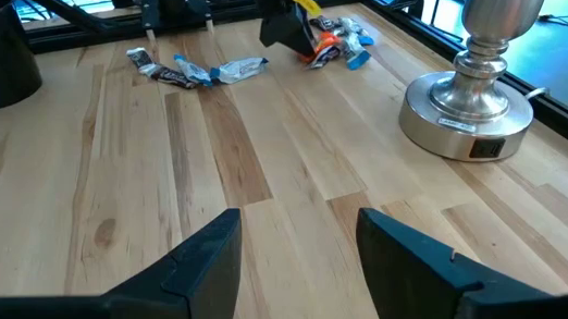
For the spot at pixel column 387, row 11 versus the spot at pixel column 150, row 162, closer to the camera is the spot at pixel column 150, row 162.
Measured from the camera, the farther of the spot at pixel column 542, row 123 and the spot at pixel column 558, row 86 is the spot at pixel column 558, row 86.
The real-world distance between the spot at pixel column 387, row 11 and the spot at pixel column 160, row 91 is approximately 17 in.
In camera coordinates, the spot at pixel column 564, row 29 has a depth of 102 in.
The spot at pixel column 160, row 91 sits 19 in from the camera.
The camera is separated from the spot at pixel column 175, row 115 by 17 in.
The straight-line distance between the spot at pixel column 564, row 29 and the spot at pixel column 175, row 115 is 125 in.
